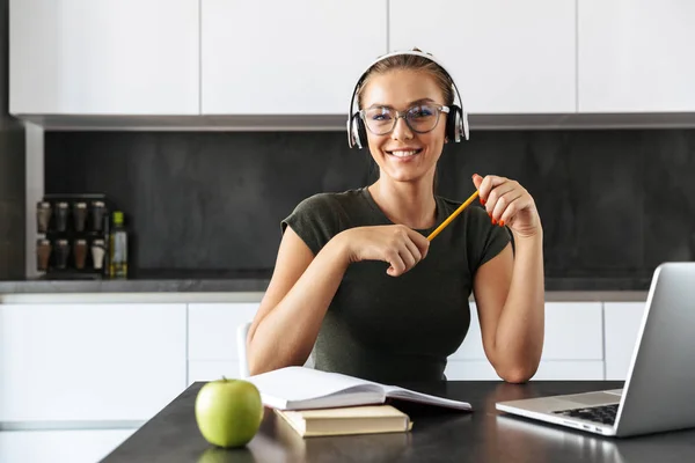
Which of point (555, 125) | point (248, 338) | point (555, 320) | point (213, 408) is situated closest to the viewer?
point (213, 408)

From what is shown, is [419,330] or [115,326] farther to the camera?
[115,326]

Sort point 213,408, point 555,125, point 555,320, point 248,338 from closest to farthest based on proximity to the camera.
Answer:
1. point 213,408
2. point 248,338
3. point 555,320
4. point 555,125

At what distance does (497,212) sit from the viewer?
142cm

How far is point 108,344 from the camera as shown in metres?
2.88

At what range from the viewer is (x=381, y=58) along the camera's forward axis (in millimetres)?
1729

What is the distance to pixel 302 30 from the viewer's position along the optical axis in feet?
10.4

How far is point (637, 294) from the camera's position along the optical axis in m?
2.92

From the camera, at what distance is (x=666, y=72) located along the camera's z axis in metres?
3.14

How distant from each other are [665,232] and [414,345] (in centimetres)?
218

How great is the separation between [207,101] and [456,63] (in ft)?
3.04

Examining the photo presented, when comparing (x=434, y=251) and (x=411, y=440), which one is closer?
(x=411, y=440)

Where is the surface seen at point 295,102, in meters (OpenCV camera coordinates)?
(-0.19, -0.48, 3.17)

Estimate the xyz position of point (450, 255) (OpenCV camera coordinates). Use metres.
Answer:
(0.21, 0.05, 1.75)

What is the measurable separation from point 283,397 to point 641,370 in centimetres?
44

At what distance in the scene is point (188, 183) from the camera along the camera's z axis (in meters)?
3.55

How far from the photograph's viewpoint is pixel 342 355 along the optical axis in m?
1.69

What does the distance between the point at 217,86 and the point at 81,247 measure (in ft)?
2.74

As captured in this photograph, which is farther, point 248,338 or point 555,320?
point 555,320

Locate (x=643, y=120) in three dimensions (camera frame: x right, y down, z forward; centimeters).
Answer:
(116, -43, 338)

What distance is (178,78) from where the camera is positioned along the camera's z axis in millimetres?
3168

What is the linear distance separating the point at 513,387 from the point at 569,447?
438mm

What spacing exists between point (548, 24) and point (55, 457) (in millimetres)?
2299
